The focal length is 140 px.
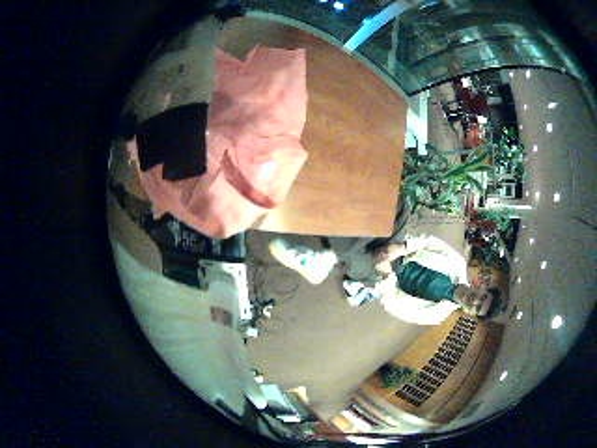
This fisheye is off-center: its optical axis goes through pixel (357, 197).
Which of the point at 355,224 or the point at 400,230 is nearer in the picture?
the point at 355,224

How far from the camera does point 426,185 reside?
3.179ft

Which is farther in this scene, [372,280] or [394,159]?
[372,280]

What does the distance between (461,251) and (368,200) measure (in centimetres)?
567.5

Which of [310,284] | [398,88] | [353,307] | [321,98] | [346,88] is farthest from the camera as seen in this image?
[353,307]

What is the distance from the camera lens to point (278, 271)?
0.914 metres

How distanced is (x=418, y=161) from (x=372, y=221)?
589 millimetres

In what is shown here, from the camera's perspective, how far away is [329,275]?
1.172 metres

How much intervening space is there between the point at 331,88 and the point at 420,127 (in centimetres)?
103.5

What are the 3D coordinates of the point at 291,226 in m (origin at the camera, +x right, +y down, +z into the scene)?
(-0.154, 0.069, 0.305)

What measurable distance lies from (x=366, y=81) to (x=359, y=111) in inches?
5.78

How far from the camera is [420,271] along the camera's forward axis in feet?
2.410

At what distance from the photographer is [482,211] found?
11.116 feet

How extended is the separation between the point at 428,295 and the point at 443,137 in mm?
3191

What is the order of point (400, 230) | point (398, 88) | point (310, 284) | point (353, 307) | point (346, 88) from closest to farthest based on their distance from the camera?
point (346, 88)
point (400, 230)
point (398, 88)
point (310, 284)
point (353, 307)

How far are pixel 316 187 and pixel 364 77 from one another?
0.432 meters

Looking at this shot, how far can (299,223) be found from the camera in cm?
31.5

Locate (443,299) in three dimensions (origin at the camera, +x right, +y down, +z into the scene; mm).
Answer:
(489, 589, 608)

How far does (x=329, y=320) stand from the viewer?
1.167 m

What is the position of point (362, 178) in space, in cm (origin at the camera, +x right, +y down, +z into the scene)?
(1.5, -5.7, 42.3)

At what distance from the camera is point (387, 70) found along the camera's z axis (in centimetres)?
82.7

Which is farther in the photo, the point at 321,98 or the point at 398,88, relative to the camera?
the point at 398,88

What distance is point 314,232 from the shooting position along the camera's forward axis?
339mm
